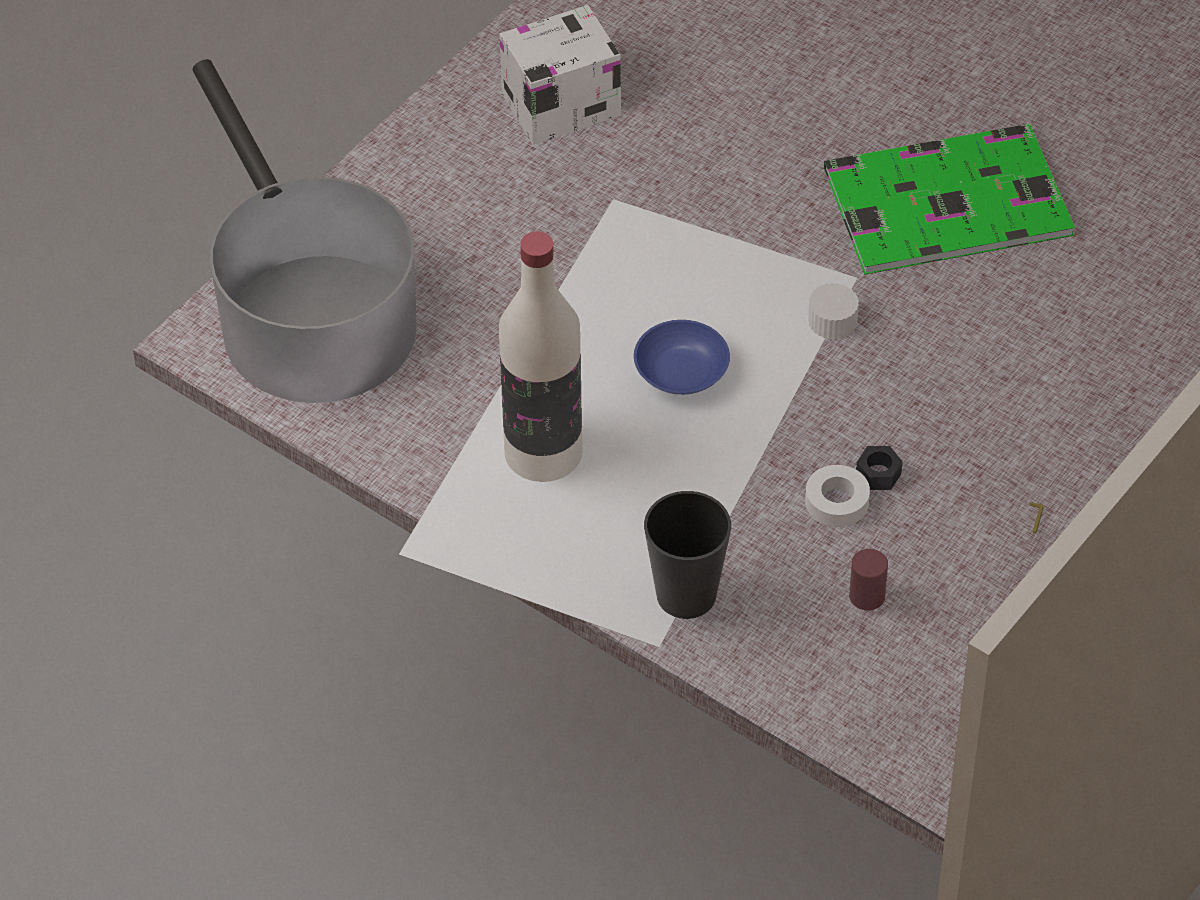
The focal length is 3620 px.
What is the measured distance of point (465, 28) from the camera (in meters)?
5.014

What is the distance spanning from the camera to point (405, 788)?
13.854ft

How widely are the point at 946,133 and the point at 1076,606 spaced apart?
2.656 ft

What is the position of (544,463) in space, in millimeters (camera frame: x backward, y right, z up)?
(-3474, -53, -13)

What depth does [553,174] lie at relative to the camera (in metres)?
3.753

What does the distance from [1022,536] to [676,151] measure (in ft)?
1.977

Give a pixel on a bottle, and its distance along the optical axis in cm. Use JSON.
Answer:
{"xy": [540, 371], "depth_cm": 336.7}

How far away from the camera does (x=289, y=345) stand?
3493 mm

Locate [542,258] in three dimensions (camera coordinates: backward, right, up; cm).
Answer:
(-328.1, -5.2, 17.4)

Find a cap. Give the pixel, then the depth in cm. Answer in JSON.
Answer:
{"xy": [833, 311], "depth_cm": 359.3}

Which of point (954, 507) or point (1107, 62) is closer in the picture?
point (954, 507)

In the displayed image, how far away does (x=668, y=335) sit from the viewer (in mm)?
3595

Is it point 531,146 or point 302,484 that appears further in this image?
point 302,484

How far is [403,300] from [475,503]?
215 mm

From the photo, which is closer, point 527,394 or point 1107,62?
point 527,394

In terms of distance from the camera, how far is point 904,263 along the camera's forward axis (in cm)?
366.6

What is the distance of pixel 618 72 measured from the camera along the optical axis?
3753mm

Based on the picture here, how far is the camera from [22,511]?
14.715 feet

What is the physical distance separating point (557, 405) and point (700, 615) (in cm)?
23.9
